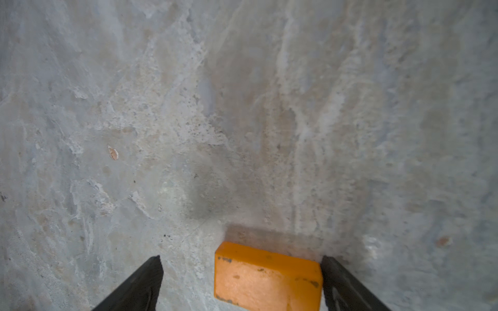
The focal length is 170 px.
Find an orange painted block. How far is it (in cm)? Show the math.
Pixel: (261, 280)
Opposite edges: (214, 270), (321, 295)
Span in the image = √((321 - 214)² + (295 - 270)²) = 110 px
Physical span ≈ 5.6 cm
Distance = focal length × physical span / span in the image = 170 × 5.6 / 110 = 8.7 cm
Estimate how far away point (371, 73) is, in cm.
8.0
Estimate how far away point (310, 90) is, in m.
0.088
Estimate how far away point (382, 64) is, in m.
0.078
